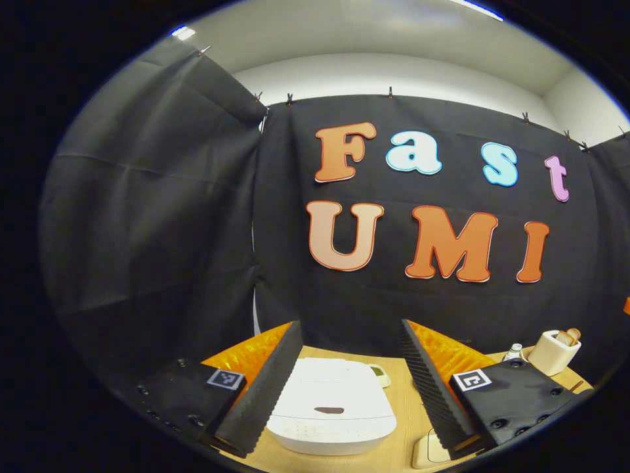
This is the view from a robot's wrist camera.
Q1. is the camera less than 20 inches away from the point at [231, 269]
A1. no

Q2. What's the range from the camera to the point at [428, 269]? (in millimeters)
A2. I'd estimate 707 millimeters.

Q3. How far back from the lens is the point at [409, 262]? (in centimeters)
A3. That's 73.9 centimeters.

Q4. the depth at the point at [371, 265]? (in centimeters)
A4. Maybe 79.9 centimeters.

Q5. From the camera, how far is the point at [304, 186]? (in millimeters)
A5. Depth: 913 millimeters.

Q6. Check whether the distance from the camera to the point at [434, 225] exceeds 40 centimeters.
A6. yes

